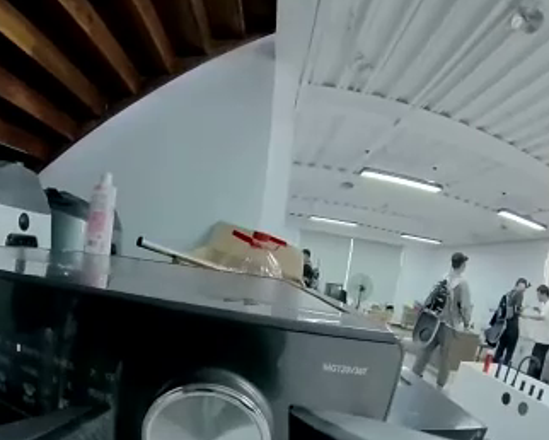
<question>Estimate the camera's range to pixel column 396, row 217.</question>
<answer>about 218.1 in</answer>
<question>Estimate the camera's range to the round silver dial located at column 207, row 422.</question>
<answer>about 3.6 in</answer>
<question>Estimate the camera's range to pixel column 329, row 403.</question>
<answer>about 4.7 in</answer>
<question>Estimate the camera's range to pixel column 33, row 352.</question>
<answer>about 3.7 in</answer>
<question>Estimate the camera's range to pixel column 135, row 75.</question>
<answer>about 59.7 in</answer>
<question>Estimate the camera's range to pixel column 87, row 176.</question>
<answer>about 58.6 in</answer>
